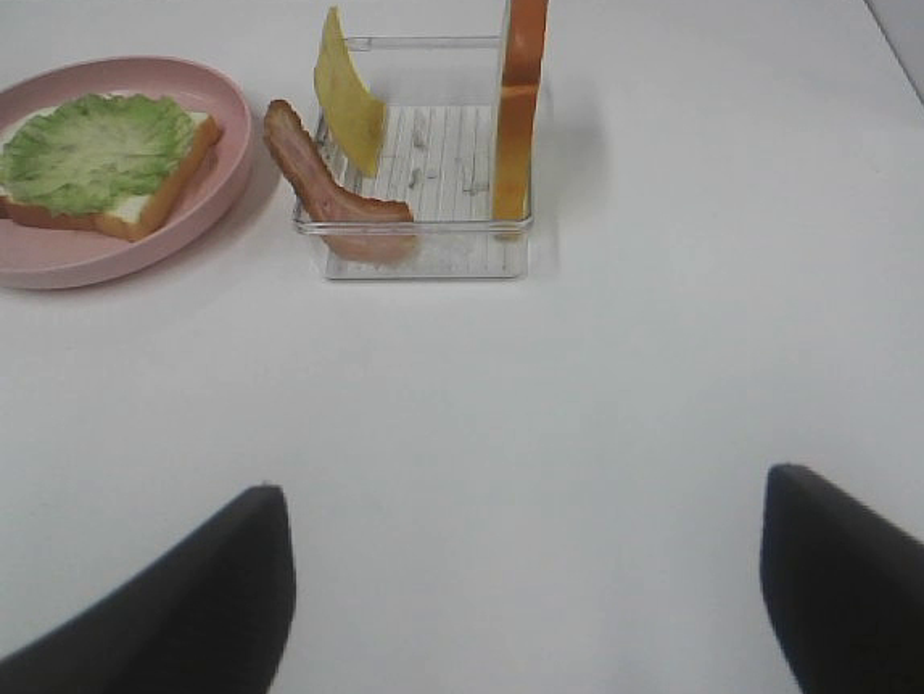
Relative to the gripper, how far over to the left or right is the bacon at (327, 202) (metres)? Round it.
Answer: left 0.10 m
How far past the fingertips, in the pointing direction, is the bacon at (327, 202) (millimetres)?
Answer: about 346 mm
